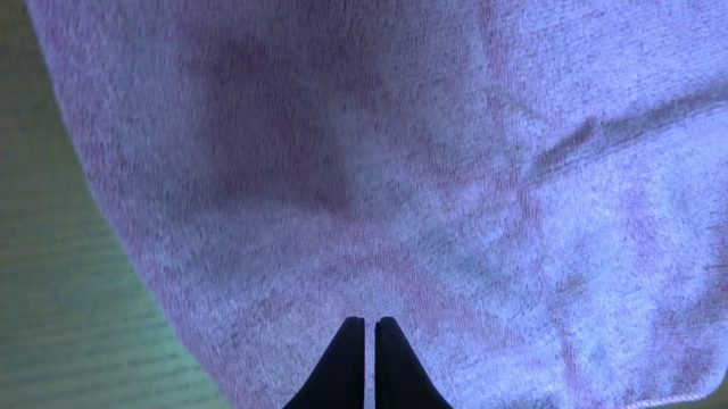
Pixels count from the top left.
Please report the distance between the lens and the point at (26, 78). Answer in a sentence. The depth is 0.106 metres.
Give me the direct distance from the point at (275, 160) to the point at (348, 380). Answer in a sentence. I'd say 0.075 metres.
Looking at this photo, is the point at (470, 367) or the point at (348, 380) farther from where the picture was taken? Tell me briefly. the point at (470, 367)
What's the range from the camera to the point at (307, 245)? Tell me briefly. 0.126 metres, roughly.
camera to the point at (275, 160) distance pls
Answer in a sentence. The camera is 0.119 metres from the point at (275, 160).
